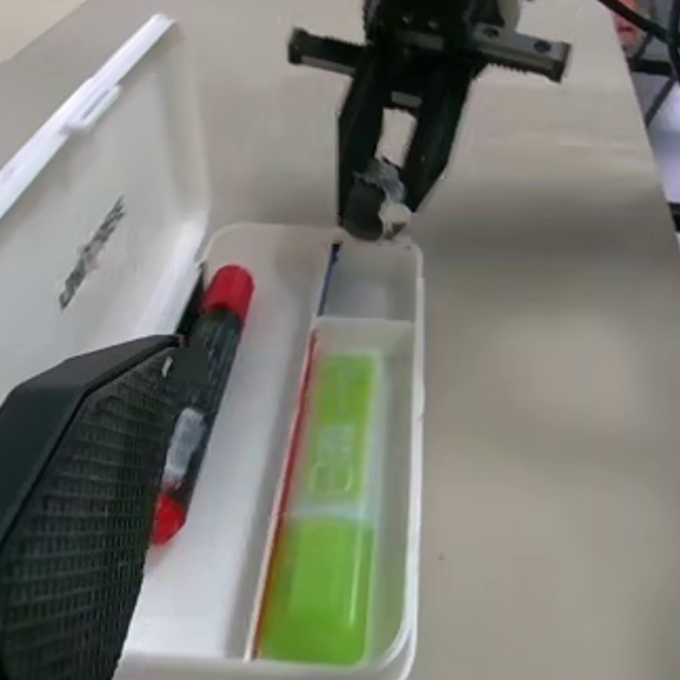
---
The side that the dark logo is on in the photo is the left.
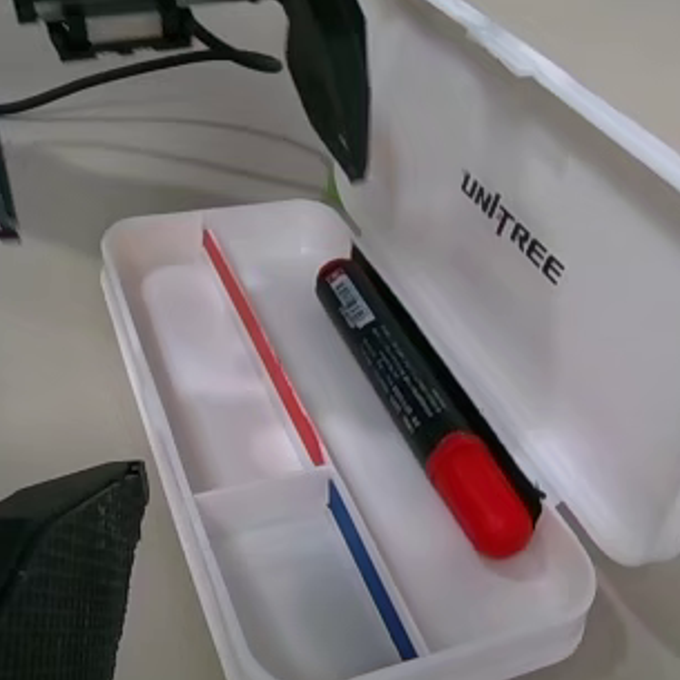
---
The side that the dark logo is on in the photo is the right.
